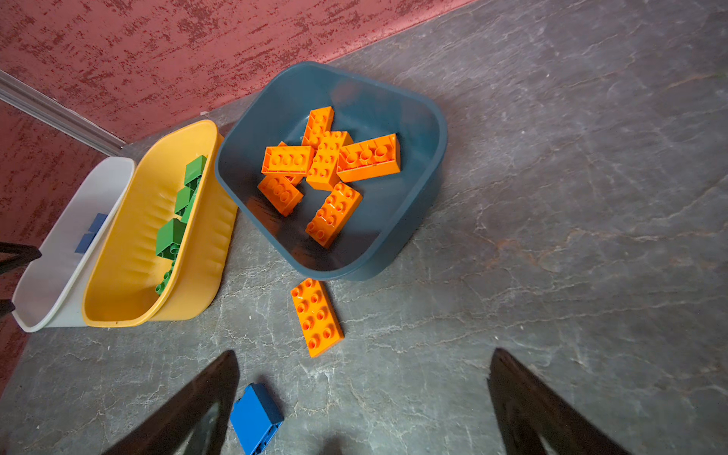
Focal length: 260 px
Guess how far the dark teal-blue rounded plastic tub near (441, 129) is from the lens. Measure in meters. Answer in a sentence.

From the lens, the dark teal-blue rounded plastic tub near (441, 129) is about 0.188 metres away.

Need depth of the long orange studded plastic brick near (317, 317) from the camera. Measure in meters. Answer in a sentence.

The picture puts the long orange studded plastic brick near (317, 317) at a depth of 0.230 metres.

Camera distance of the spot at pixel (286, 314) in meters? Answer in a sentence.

The estimated depth of the spot at pixel (286, 314) from the camera is 0.260 metres.

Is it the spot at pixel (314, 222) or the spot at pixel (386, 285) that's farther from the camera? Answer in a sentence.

Between the spot at pixel (314, 222) and the spot at pixel (386, 285), the more distant from the lens is the spot at pixel (314, 222).

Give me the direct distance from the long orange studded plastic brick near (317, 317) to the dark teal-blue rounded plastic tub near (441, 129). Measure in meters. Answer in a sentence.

The distance from the long orange studded plastic brick near (317, 317) to the dark teal-blue rounded plastic tub near (441, 129) is 0.179 metres.

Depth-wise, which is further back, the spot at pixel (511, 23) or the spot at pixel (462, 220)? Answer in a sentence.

In terms of distance to the camera, between the spot at pixel (511, 23) and the spot at pixel (462, 220) the larger belongs to the spot at pixel (511, 23).

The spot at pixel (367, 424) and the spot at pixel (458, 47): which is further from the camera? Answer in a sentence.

Of the spot at pixel (367, 424) and the spot at pixel (458, 47), the one with the larger depth is the spot at pixel (458, 47).

